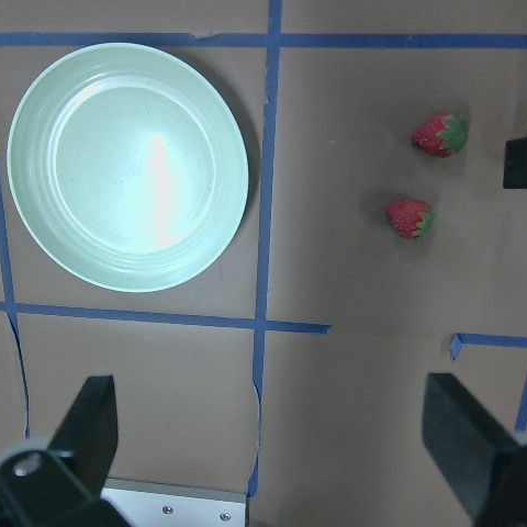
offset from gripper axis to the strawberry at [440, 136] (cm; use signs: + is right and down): (+13.2, -8.3)
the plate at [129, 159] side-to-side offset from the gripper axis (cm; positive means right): -10.1
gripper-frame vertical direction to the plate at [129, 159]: up
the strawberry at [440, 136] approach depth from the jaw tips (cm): 22.9
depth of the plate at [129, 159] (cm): 42.0
